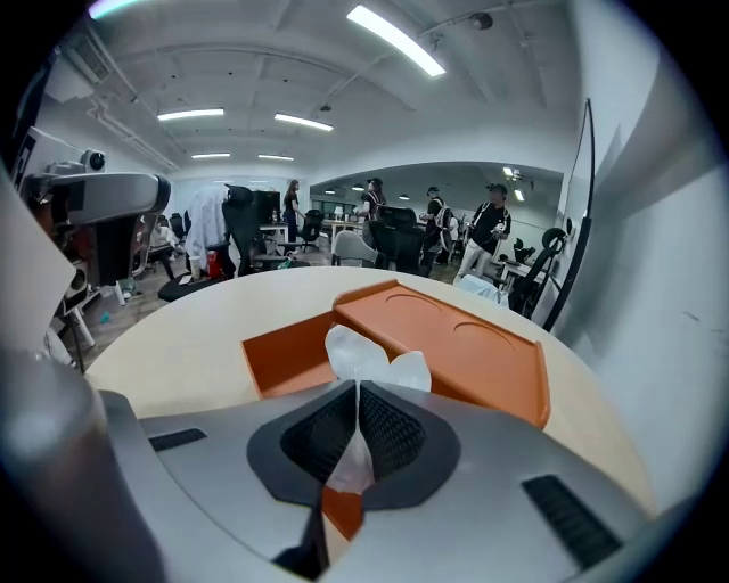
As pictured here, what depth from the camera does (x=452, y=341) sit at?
0.588ft

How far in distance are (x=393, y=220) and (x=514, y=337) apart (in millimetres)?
1225

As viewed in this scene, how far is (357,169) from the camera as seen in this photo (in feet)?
13.29

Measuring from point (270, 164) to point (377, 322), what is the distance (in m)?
6.70

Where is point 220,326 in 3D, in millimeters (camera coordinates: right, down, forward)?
(-273, 63, 272)

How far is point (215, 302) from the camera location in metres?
0.33

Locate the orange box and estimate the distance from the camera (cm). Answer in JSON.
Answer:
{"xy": [456, 347], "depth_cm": 16.9}

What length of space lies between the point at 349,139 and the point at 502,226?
4726 mm

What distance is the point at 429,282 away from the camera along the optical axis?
588 mm

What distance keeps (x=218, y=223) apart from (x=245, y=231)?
0.26 meters

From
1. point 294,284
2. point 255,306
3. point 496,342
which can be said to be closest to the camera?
point 496,342

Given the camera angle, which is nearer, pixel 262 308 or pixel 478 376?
pixel 478 376

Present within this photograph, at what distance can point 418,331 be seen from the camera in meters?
0.19

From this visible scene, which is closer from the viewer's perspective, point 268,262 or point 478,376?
point 478,376

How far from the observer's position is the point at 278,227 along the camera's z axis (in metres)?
2.23

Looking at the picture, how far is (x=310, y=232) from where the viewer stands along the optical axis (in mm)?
3922

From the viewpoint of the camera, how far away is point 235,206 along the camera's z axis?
1.05 meters

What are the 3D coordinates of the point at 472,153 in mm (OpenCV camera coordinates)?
(1727, -2210, 1966)
